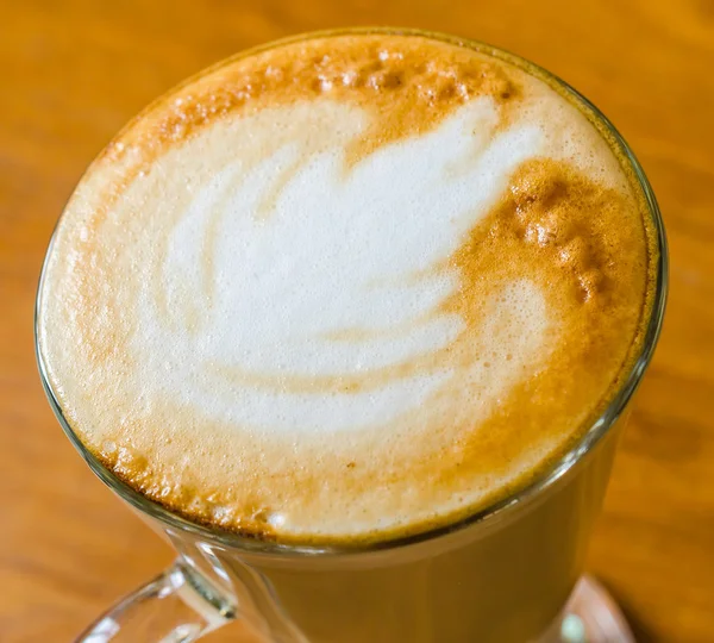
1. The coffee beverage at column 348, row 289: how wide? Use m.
around 0.079 metres
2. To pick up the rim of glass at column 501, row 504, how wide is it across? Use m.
around 0.070 metres
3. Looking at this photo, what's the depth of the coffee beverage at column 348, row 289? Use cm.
around 18.5 centimetres
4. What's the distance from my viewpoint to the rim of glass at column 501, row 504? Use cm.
around 16.9 centimetres
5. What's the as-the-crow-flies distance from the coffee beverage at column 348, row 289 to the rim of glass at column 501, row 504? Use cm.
around 3.5 centimetres
